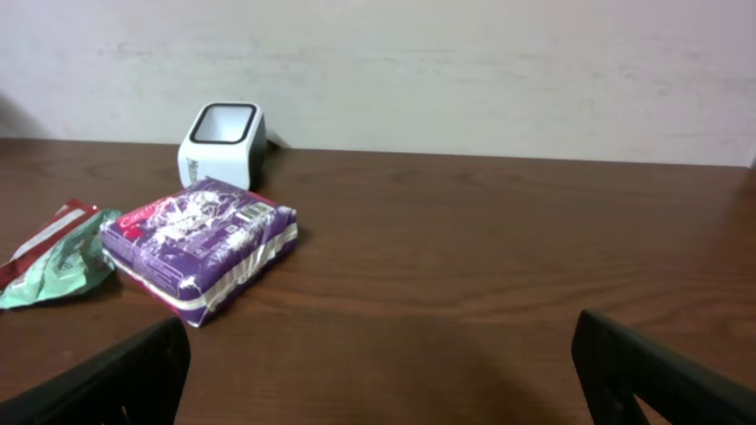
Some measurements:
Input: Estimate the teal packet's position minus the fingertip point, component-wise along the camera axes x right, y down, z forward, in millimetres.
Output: -242, 13, 206
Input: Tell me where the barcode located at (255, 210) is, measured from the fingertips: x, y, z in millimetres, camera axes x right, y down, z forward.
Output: -107, -35, 250
